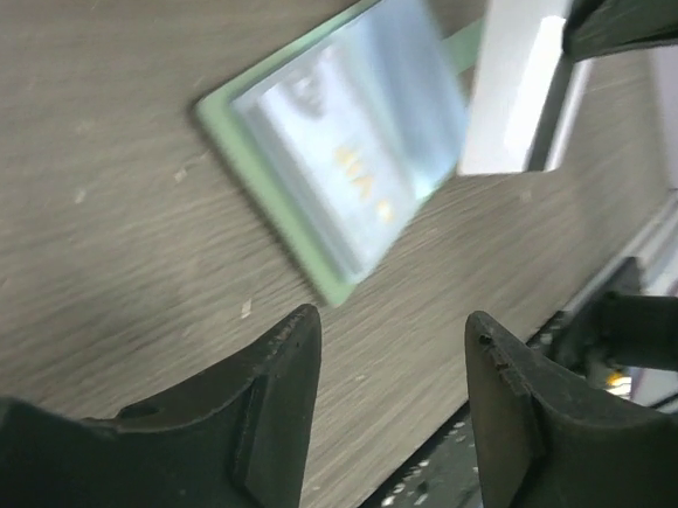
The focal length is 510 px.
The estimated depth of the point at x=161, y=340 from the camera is 0.19 m.
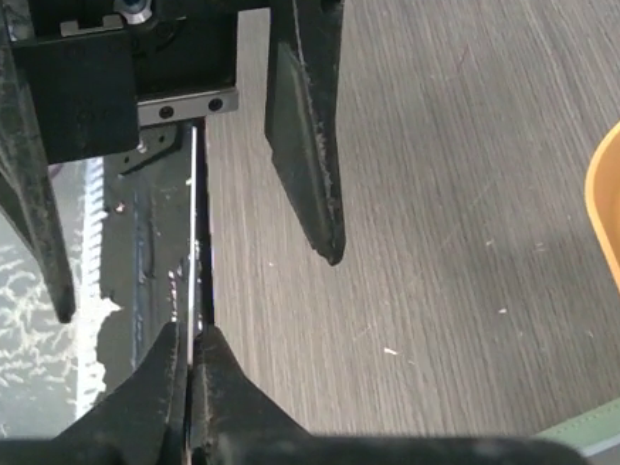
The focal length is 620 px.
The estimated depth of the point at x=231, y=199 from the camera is 0.42 m.
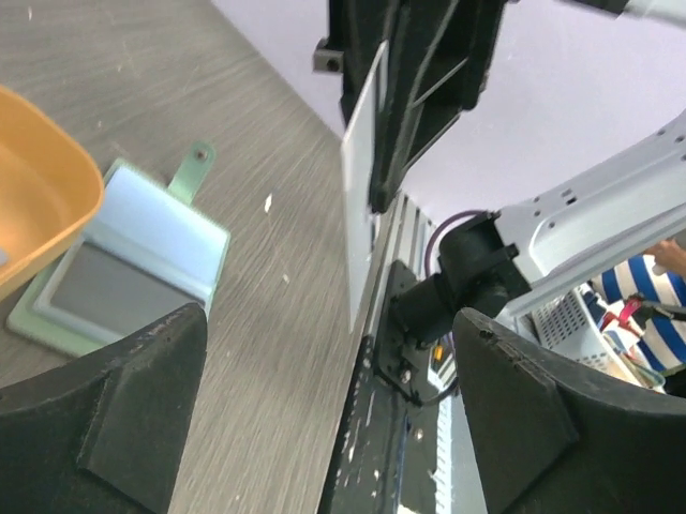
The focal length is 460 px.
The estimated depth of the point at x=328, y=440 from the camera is 0.35 m.
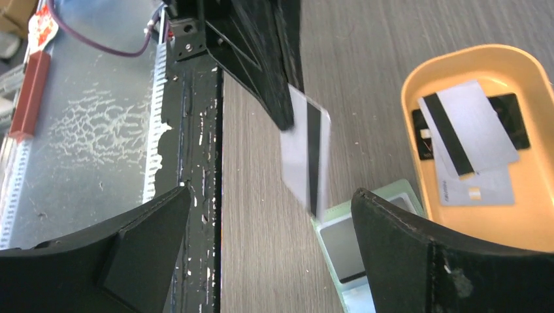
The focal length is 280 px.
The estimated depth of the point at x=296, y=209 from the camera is 0.31 m.
